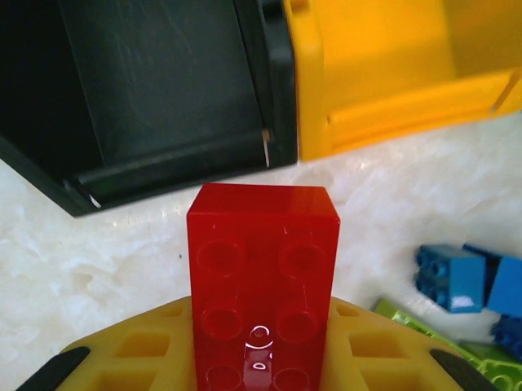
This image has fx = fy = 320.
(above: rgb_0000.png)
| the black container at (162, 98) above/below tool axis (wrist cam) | 4 cm up |
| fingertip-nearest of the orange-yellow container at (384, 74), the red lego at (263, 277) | The red lego |
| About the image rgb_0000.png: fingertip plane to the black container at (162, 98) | 13 cm |
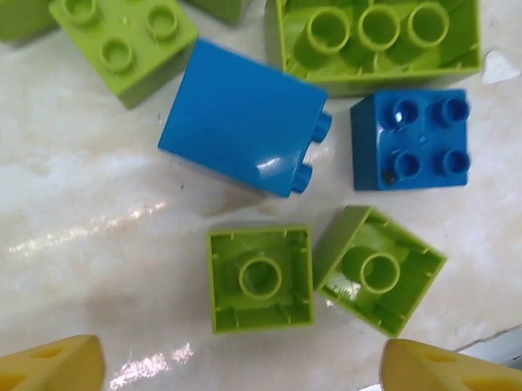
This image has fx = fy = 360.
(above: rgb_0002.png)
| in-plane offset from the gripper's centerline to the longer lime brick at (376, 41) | 4 cm to the right / 7 cm up |
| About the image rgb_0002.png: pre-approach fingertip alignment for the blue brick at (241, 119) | 0 cm to the left / 5 cm up |
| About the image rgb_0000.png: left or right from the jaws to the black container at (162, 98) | Left |
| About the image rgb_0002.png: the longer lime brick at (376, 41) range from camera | 12 cm |
